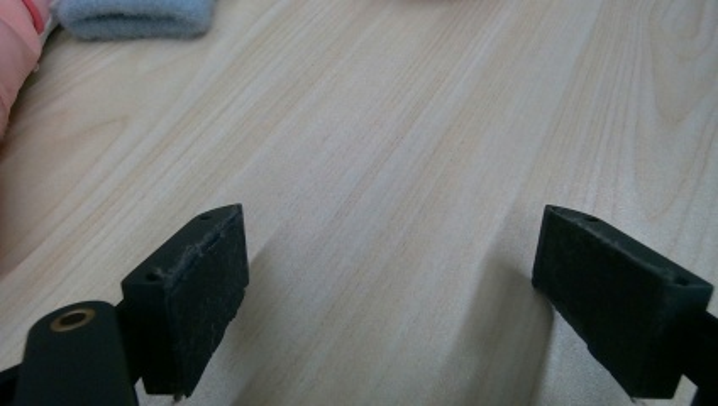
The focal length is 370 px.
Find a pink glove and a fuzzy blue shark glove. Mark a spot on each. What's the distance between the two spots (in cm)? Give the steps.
Pink glove: pixel (19, 19), depth: about 12.5 cm
Fuzzy blue shark glove: pixel (104, 21), depth: about 14.1 cm
Gap in the image plane: about 1.9 cm
Depth gap = 14.1 - 12.5 = 1.6 cm
Straight-line distance = sqrt(gap in the image plane^2 + depth gap^2) = sqrt(1.9^2 + 1.6^2) = 2.5 cm
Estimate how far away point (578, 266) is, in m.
0.077
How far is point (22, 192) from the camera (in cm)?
11.5
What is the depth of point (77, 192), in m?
0.116
